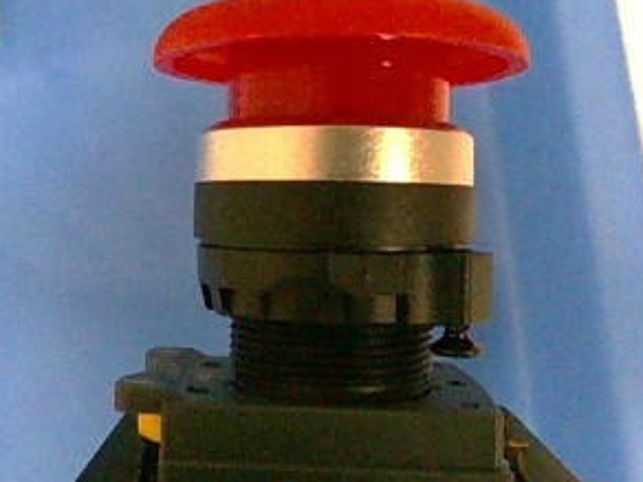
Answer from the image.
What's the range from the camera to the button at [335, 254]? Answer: 7.9 cm
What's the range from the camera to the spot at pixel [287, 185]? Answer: 8.0 cm
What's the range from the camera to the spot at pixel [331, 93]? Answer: 8.1 cm
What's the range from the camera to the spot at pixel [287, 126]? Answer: 8.0 cm
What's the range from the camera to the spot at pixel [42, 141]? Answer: 21.3 cm
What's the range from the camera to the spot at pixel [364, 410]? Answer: 7.8 cm
